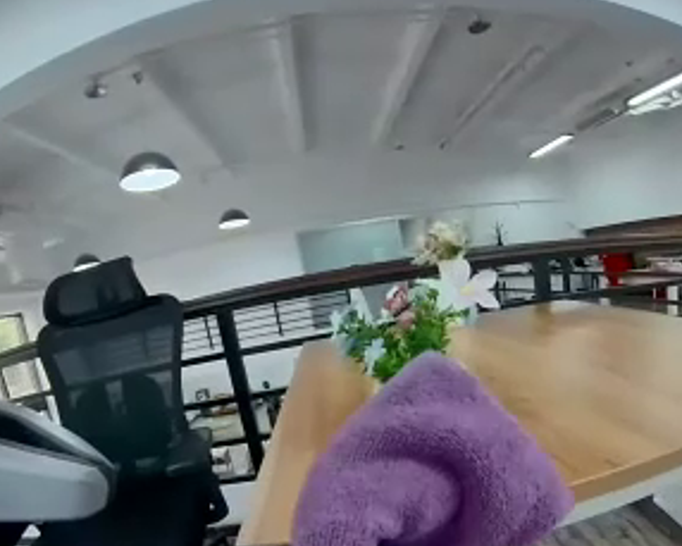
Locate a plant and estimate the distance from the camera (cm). <406, 327>, 40.0 centimetres
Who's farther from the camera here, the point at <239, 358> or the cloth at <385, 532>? the point at <239, 358>
